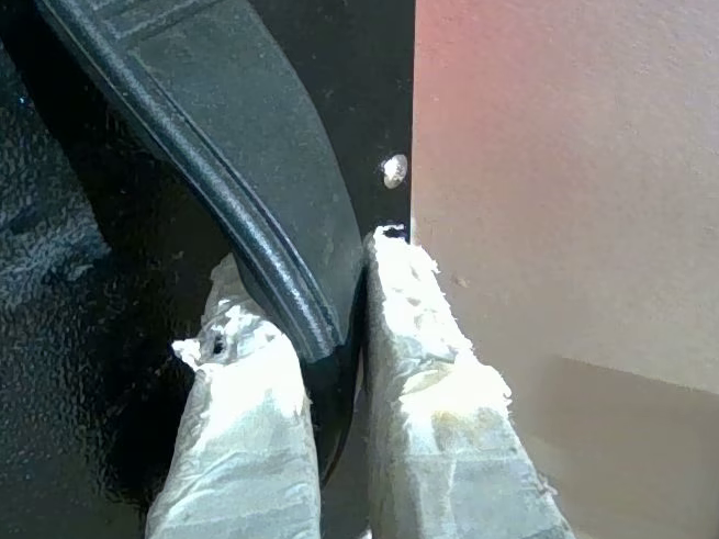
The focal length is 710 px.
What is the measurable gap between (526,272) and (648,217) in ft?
0.293

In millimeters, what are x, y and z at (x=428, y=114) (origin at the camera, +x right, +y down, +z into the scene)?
(40, -94, 445)

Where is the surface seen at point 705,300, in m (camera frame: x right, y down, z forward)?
(0.180, 0.017, 0.397)

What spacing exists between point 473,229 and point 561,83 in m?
0.117

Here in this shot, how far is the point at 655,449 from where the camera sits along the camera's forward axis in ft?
1.549

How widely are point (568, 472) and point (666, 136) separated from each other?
10.79 inches

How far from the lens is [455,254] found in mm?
493

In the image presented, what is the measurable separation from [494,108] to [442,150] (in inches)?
1.94

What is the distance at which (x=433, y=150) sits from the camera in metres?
0.458

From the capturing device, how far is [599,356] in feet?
1.515

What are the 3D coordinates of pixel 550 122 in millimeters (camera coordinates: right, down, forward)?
(100, -78, 398)

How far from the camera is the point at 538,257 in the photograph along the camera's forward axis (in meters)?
0.451

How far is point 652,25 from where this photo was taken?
341 millimetres

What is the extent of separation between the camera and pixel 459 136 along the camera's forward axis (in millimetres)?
440

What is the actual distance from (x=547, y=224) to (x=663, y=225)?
0.066m

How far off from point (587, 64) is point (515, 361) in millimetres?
217

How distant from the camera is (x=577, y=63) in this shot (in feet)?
1.218

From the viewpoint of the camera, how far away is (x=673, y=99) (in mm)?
352
